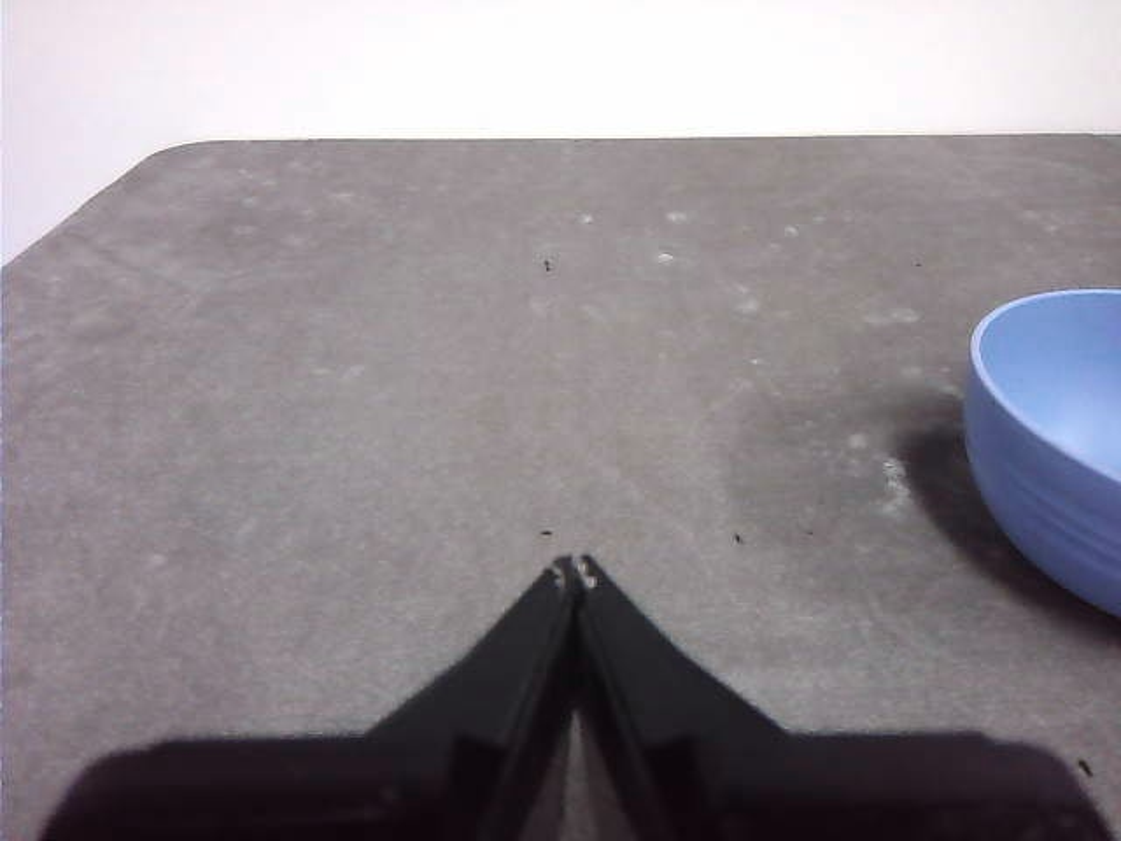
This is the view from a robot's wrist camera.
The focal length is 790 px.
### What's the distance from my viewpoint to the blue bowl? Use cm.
It's 32.0 cm away.

